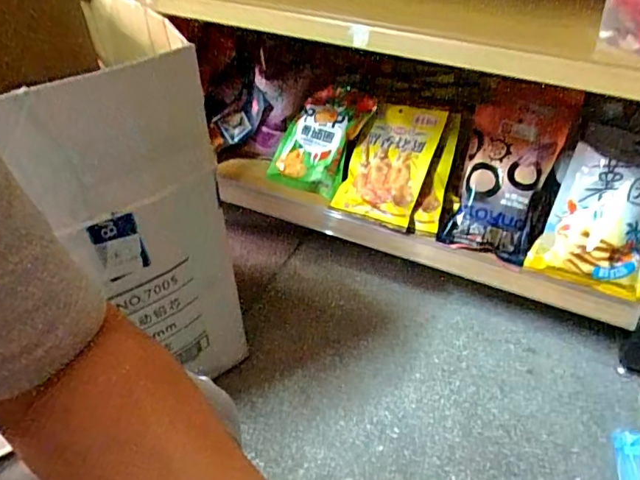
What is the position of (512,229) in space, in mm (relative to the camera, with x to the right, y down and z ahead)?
(307, -17, 798)

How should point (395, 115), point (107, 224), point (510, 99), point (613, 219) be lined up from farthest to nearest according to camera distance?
point (395, 115) > point (510, 99) > point (613, 219) > point (107, 224)

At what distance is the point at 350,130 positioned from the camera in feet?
2.861

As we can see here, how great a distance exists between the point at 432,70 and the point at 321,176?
26.4cm

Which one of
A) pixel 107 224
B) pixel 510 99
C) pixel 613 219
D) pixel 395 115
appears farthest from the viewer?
pixel 395 115

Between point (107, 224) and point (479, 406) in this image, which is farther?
point (479, 406)

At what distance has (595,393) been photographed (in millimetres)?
752

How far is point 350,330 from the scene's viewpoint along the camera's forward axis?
86.3 centimetres

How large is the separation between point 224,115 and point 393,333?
21.54 inches

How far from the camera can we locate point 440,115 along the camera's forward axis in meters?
0.840

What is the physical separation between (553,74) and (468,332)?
0.432 m

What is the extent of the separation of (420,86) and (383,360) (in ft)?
1.683

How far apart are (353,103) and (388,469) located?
58.4 centimetres

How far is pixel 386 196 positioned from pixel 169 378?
63.1cm

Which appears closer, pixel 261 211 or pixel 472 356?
pixel 472 356

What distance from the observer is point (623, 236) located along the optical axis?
71.8 centimetres

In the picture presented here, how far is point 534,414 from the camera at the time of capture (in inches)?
28.70

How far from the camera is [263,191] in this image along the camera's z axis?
961 millimetres

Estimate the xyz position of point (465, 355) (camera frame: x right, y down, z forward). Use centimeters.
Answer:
(23.5, 18.6, 81.0)

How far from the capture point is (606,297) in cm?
73.2

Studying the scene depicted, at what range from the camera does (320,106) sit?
931 mm

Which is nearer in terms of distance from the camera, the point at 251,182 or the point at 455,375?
the point at 455,375

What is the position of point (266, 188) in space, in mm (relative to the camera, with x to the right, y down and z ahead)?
(-99, -96, 961)
